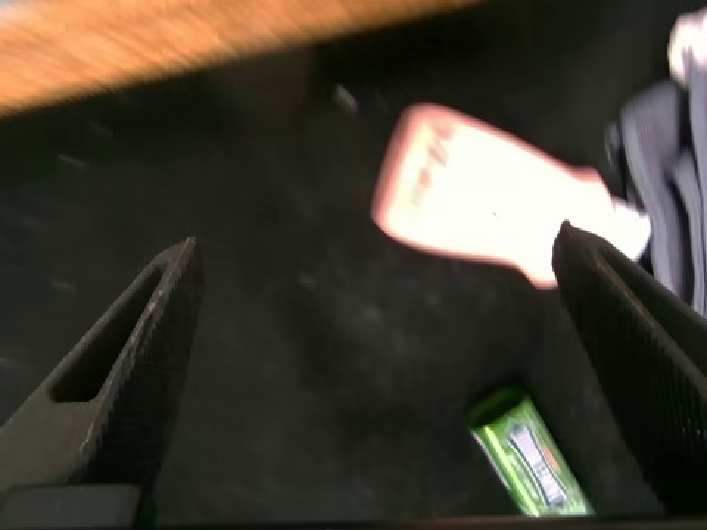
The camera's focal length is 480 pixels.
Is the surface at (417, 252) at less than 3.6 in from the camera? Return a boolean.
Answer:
false
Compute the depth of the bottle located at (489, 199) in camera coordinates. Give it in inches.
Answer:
That's 7.4 in.
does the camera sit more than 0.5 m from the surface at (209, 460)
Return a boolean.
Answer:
false
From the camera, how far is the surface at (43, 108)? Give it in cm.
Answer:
Looks like 18.5 cm.
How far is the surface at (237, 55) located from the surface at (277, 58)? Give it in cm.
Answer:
Estimated: 1.6 cm.
